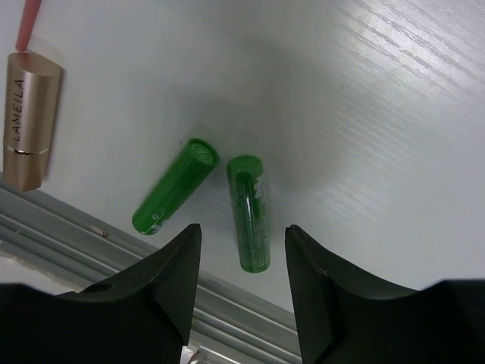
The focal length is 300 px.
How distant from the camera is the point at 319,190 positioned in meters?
0.159

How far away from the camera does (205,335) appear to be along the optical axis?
242 mm

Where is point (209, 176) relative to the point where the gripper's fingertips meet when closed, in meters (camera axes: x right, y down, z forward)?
(-0.019, -0.027, 0.018)

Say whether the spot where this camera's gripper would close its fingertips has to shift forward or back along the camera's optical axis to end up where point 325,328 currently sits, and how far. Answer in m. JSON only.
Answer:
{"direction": "back", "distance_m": 0.074}

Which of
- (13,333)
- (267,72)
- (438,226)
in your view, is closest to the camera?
(13,333)

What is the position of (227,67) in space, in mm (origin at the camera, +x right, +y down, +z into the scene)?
(-10, -54, 136)

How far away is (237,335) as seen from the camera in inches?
9.38

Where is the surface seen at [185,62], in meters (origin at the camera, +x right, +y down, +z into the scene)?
(-0.029, -0.057, 0.138)

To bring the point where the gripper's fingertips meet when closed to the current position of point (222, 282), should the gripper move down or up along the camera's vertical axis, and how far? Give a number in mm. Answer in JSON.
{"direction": "down", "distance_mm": 47}

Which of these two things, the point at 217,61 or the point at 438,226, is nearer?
the point at 217,61

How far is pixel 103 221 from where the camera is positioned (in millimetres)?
200

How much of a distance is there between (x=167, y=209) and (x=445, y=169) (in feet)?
0.470

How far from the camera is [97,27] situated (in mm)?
137

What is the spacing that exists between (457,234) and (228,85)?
143 millimetres

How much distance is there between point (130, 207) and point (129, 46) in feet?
0.316

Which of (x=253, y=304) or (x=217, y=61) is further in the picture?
(x=253, y=304)

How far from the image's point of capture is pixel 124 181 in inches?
7.06

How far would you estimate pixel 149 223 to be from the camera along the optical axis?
17.3cm

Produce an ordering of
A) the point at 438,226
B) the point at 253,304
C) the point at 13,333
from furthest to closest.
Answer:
the point at 253,304 > the point at 438,226 > the point at 13,333

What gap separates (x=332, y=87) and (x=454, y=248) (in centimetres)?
11.3

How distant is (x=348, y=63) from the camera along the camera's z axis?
0.126m

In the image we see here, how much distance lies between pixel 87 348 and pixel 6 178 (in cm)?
17.2

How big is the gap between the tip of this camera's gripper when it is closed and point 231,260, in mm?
56

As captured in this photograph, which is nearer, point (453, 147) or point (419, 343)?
point (419, 343)

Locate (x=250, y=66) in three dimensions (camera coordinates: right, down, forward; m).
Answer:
(0.001, -0.054, 0.134)

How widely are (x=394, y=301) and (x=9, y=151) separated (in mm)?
197

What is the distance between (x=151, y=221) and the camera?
0.565ft
